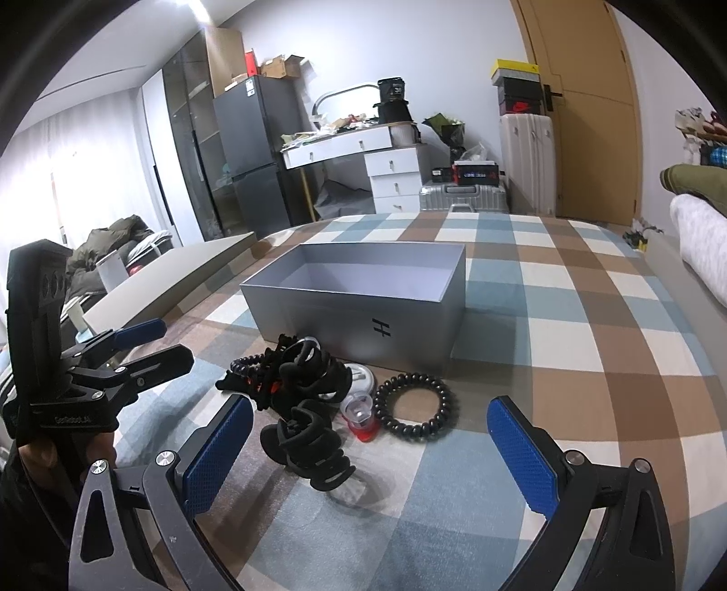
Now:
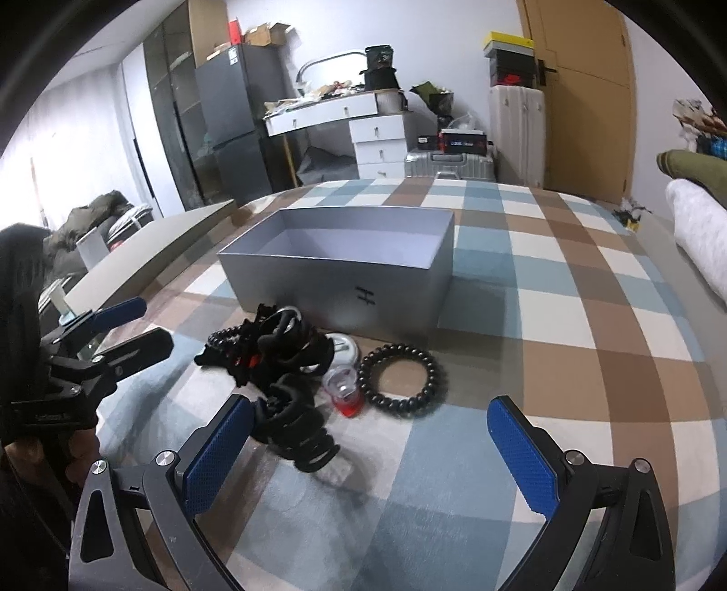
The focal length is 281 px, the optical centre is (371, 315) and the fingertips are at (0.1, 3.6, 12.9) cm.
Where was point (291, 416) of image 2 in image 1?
[309, 437]
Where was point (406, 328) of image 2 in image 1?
[421, 359]
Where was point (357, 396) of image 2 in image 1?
[373, 421]
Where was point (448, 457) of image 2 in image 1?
[458, 478]
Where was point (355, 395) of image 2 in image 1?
[370, 421]
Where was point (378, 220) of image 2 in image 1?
[393, 255]
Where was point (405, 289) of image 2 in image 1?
[419, 321]
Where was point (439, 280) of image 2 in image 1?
[452, 312]
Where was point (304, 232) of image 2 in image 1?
[323, 266]
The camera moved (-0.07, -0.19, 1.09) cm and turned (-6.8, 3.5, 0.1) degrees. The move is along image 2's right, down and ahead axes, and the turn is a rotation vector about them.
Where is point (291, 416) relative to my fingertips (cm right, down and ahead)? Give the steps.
In image 1: (309, 437)
Lens distortion: too large to triangulate
Depth ≈ 11.4 cm
Right of the camera ≈ -3.5 cm
Down from the camera ≈ 4.4 cm
Offset = (right, down, depth) − fingertips = (-3.5, 4.4, 11.4) − (0.1, 3.6, 12.9) = (-3.6, 0.8, -1.5) cm
Would closing now pinch that exact spot? maybe
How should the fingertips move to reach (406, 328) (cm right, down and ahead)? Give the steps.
In image 1: (421, 359)
Lens distortion: small
Without the rotation = (421, 359) rotated by (6.8, -3.5, -0.1) degrees = (403, 325)
Disparity in x = 403 − 406 = -3 px, too small to triangulate
Depth ≈ 18.3 cm
Right of the camera = (x − centre x) × depth ÷ focal length = (406 − 371) × 18.3 ÷ 281 = 2.3 cm
Down from the camera = (y − centre y) × depth ÷ focal length = (328 − 315) × 18.3 ÷ 281 = 0.8 cm
Offset = (right, down, depth) − fingertips = (2.3, 0.8, 18.3) − (0.1, 3.6, 12.9) = (2.2, -2.8, 5.4) cm
Would closing now pinch that exact spot? no
